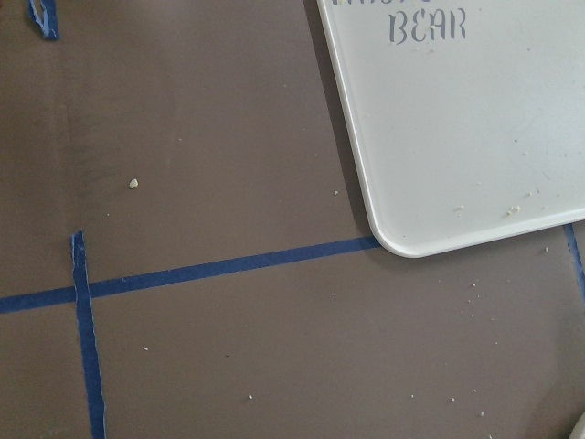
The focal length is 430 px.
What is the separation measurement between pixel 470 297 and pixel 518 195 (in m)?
0.10

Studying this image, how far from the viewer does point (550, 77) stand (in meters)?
0.40

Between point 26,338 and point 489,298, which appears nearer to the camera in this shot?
point 26,338

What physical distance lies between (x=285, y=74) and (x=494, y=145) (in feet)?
0.62

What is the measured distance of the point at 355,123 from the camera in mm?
336

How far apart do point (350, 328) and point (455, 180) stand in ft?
0.49

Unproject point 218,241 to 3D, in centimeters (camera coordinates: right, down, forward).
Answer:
(-5.2, 1.4, 29.6)

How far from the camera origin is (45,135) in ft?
0.91

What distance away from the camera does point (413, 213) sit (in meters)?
0.34

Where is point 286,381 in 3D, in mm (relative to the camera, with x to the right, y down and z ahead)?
(-4, 110, 292)

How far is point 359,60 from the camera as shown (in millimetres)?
346

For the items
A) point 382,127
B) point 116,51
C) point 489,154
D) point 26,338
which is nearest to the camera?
point 26,338

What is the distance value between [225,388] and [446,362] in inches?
6.62

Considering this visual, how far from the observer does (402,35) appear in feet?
1.19

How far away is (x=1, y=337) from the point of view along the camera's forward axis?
254 millimetres

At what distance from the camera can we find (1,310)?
0.26m

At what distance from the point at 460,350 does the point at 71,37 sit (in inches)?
14.36

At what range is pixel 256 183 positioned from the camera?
0.31 meters

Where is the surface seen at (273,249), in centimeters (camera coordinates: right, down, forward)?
(-1.4, 1.9, 30.5)

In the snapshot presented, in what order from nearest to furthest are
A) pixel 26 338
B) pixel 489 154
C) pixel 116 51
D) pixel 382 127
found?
1. pixel 26 338
2. pixel 116 51
3. pixel 382 127
4. pixel 489 154

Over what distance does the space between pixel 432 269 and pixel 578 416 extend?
0.576 ft

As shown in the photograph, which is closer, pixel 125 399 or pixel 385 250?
pixel 125 399

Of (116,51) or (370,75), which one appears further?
(370,75)
